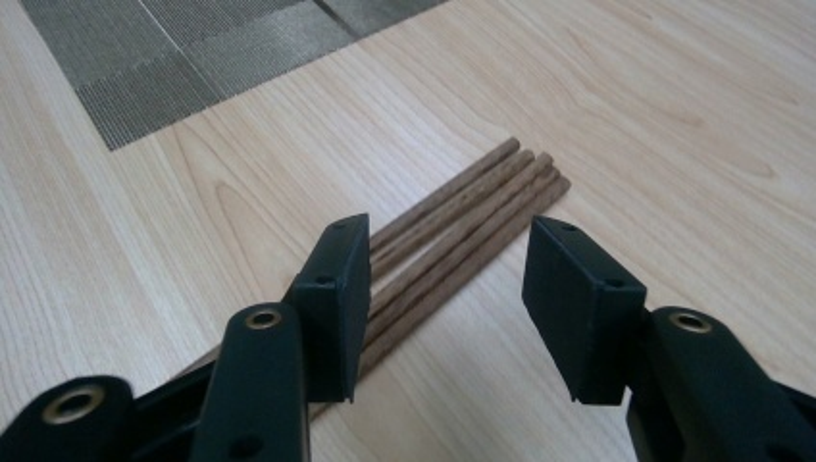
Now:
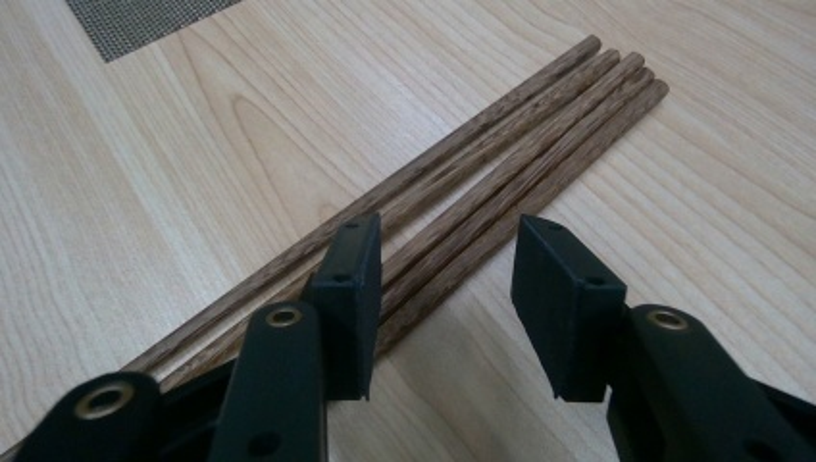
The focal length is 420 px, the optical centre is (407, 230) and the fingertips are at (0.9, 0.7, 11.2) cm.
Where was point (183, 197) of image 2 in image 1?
[172, 270]
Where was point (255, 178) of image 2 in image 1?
[232, 254]
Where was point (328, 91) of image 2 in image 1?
[296, 180]
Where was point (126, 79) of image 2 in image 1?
[126, 167]
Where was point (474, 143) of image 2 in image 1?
[413, 228]
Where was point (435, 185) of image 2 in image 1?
[379, 265]
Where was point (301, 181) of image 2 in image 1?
[271, 258]
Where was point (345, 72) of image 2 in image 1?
[311, 163]
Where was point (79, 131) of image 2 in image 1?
[85, 212]
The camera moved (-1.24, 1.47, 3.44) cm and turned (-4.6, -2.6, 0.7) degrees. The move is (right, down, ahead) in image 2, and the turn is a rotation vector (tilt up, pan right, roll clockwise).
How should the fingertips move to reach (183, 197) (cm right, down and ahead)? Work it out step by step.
In image 1: (172, 270)
Lens distortion: small
Corrected for the turn = (172, 270) rotated by (4.6, 2.6, -0.7) degrees = (198, 238)
Shift in y = 238 - 197 = 41 px
Pixels from centre = 238 - 230 = 8 px
Depth = (focal length × move down - pixels from centre × move ahead) / shift = (420 × 1.47 - 8 × 3.44) / 41 = (617.4 - 27.52) / 41 = 589.88 / 41 = 14.4 cm
Right of the camera = (x - centre x) × depth / focal length = (183 - 407) × 14.4 / 420 = -7.7 cm
Down from the camera = (y - centre y) × depth / focal length = (197 - 230) × 14.4 / 420 = -1.1 cm
Offset = (right, down, depth) - fingertips = (-7.7, -1.1, 14.4) - (0.9, 0.7, 11.2) = (-8.6, -1.8, 3.2) cm
Between the fingers? no
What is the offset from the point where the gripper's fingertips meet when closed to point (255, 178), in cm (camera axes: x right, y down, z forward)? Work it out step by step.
In image 1: (232, 254)
Lens distortion: small
Corrected for the turn = (232, 254) rotated by (4.6, 2.6, -0.7) degrees = (254, 222)
Shift in y = 222 - 178 = 44 px
Pixels from centre = 222 - 230 = -8 px
Depth = (focal length × move down - pixels from centre × move ahead) / shift = (420 × 1.47 - (-8) × 3.44) / 44 = (617.4 - (-27.52)) / 44 = 644.92 / 44 = 14.7 cm
Right of the camera = (x - centre x) × depth / focal length = (255 - 407) × 14.7 / 420 = -5.3 cm
Down from the camera = (y - centre y) × depth / focal length = (178 - 230) × 14.7 / 420 = -1.8 cm
Offset = (right, down, depth) - fingertips = (-5.3, -1.8, 14.7) - (0.9, 0.7, 11.2) = (-6.2, -2.5, 3.5) cm
Between the fingers? no
